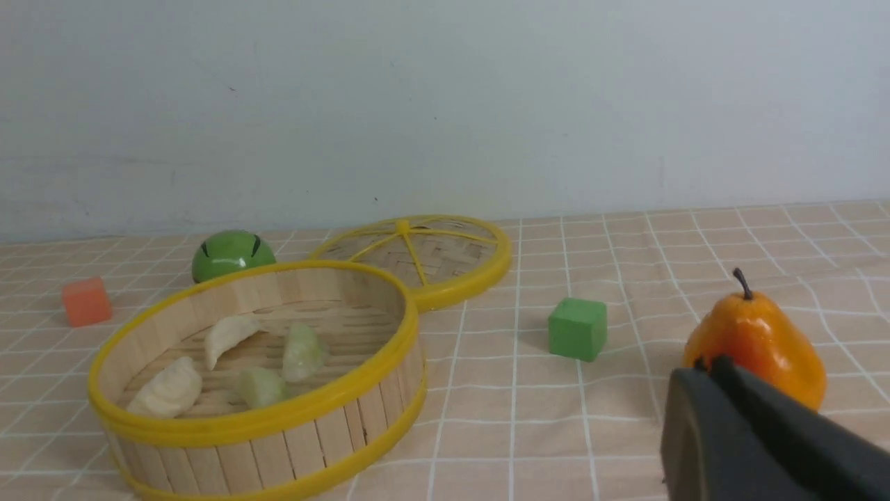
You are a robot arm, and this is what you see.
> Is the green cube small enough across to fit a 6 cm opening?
yes
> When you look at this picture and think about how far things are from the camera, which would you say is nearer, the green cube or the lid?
the green cube
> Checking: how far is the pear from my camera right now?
35.8 cm
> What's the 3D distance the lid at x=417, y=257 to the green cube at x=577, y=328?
20.7 cm
